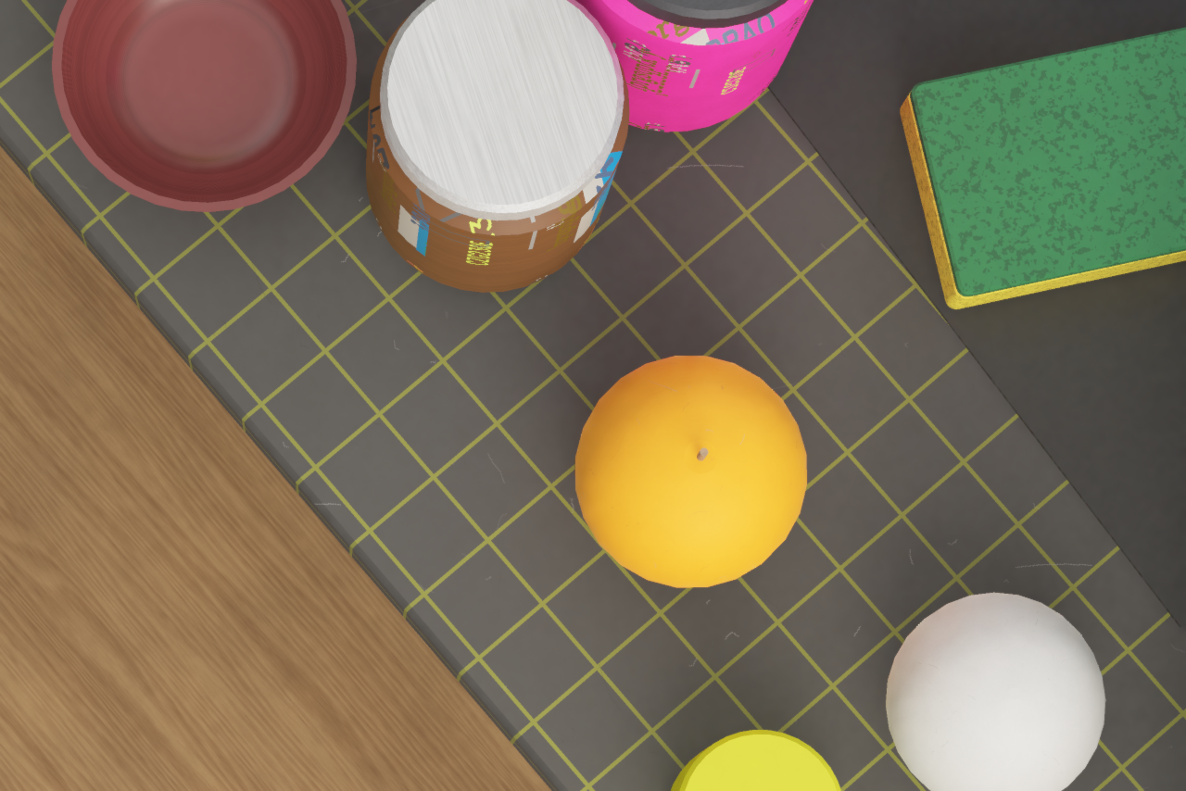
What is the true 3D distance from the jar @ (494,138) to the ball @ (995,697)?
~0.22 metres.

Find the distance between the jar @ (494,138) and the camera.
~1.13 metres.

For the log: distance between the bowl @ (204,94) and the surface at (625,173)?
~0.14 metres.

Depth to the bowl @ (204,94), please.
~1.25 metres.

